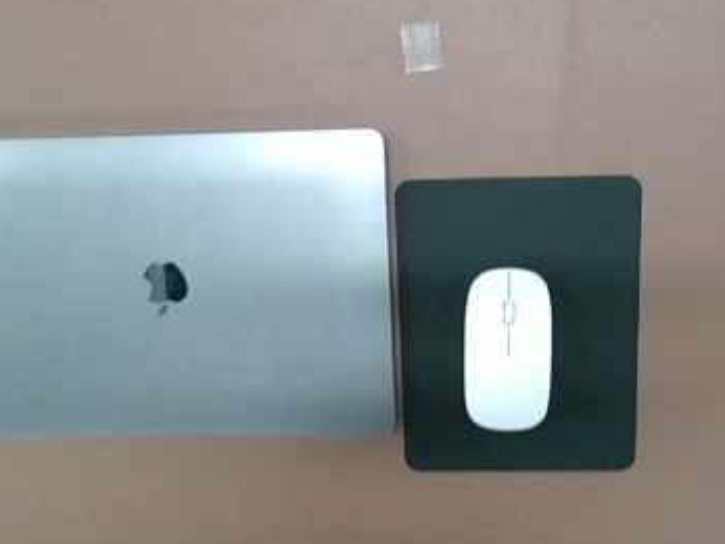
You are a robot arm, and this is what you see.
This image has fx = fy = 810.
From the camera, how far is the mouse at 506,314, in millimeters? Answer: The mouse at 506,314 sits 541 millimeters from the camera.
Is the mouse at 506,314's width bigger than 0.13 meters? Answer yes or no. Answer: no
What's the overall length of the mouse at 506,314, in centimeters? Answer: At its longest, the mouse at 506,314 measures roughly 11.1 centimeters.
